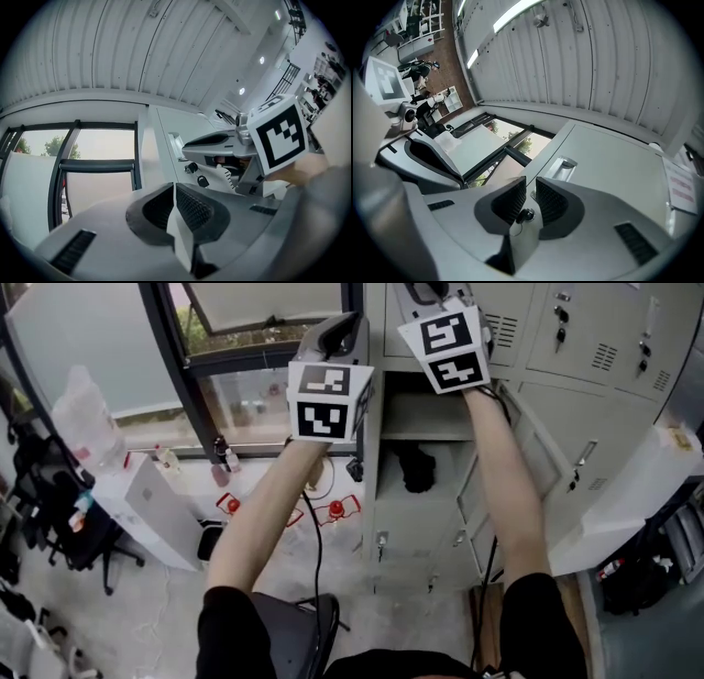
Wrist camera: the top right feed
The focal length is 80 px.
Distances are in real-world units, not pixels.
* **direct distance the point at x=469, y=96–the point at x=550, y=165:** 16.1ft
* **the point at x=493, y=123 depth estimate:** 8.0ft
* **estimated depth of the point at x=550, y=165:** 0.6ft
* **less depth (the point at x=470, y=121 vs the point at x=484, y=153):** the point at x=484, y=153
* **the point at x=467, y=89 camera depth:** 10.3ft
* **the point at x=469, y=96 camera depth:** 11.1ft
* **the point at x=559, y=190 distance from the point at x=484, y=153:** 5.2ft
